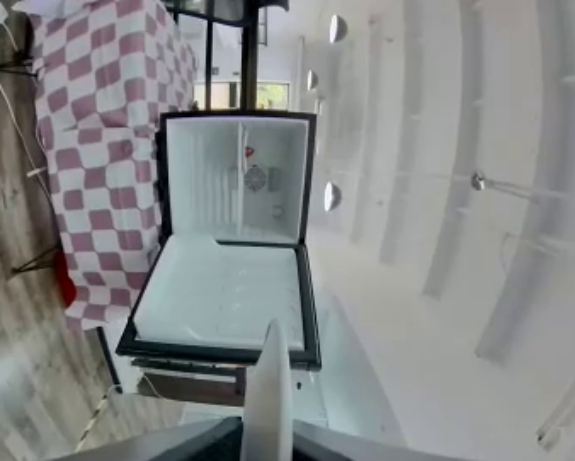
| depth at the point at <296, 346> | 0.504 m |
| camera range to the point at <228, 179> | 0.984 m |
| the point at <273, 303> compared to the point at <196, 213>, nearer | The point at <273, 303> |
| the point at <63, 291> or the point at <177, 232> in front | The point at <177, 232> |
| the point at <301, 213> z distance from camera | 0.828 m |
